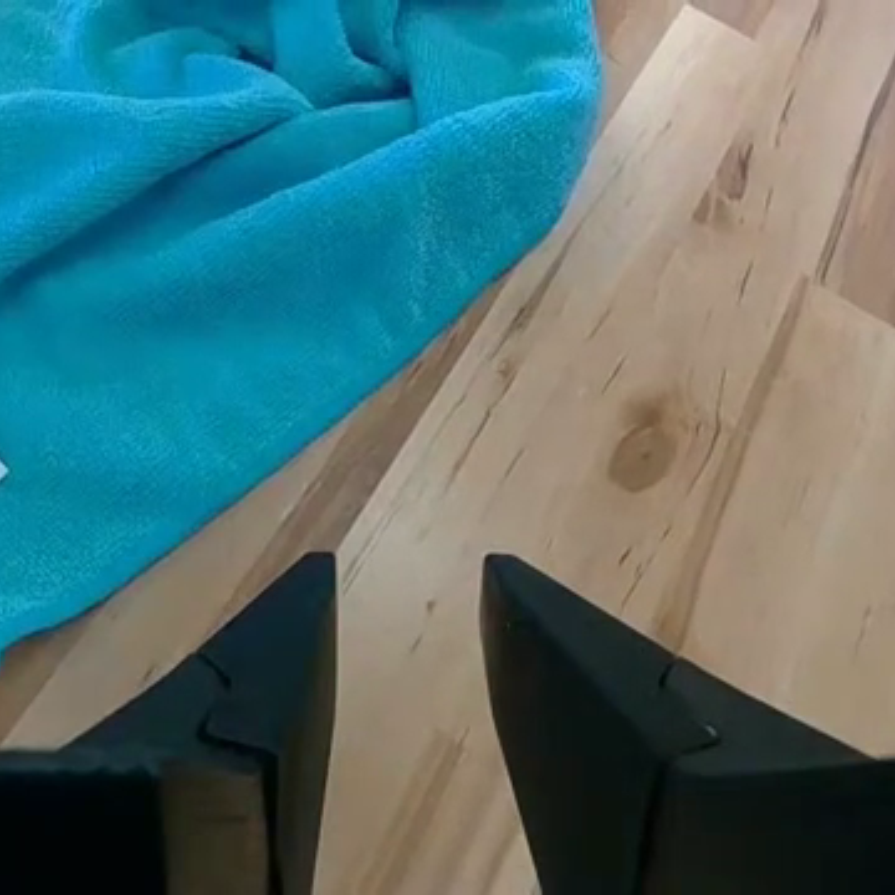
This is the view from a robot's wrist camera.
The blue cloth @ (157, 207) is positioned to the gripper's left.
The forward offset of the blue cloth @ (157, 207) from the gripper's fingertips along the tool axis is 0.16 meters.
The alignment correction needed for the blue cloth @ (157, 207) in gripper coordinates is 0.07 meters to the left and 0.04 meters up.
